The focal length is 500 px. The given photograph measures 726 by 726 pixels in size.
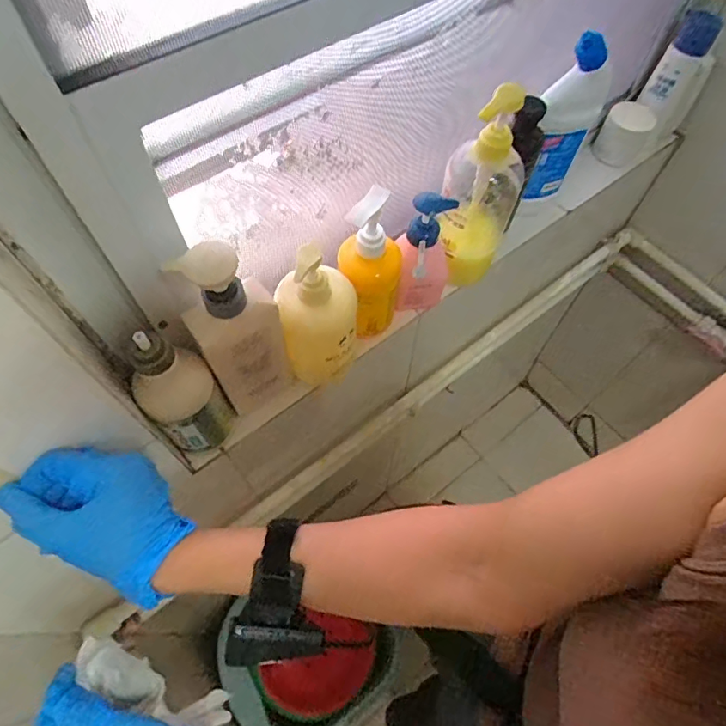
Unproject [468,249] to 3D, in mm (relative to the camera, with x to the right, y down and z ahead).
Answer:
(133, -143, 627)

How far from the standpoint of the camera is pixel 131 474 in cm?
37.6

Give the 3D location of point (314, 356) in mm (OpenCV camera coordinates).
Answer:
(-54, -6, 544)

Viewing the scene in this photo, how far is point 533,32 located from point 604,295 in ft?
3.187

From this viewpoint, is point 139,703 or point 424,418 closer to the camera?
point 139,703

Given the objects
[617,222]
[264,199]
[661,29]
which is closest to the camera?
[264,199]

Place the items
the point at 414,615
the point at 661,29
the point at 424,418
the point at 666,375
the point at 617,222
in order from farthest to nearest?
the point at 424,418
the point at 666,375
the point at 617,222
the point at 661,29
the point at 414,615

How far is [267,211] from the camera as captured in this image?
1.499 ft

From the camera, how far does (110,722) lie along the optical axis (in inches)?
13.52

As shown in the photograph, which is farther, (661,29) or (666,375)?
(666,375)

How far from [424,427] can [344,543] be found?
1268mm

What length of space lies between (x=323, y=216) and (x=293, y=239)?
1.75 inches

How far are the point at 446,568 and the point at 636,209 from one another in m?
0.926

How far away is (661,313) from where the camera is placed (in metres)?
1.089

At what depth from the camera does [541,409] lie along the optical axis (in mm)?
1658

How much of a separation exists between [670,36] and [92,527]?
0.962 m

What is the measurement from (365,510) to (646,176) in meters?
1.125

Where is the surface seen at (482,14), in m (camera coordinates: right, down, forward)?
(0.111, -0.325, 0.458)

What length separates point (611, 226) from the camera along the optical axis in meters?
1.018

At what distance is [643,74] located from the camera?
0.833m

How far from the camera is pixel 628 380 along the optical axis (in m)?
1.291

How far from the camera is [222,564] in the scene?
0.368 metres

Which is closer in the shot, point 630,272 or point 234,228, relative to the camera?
point 234,228
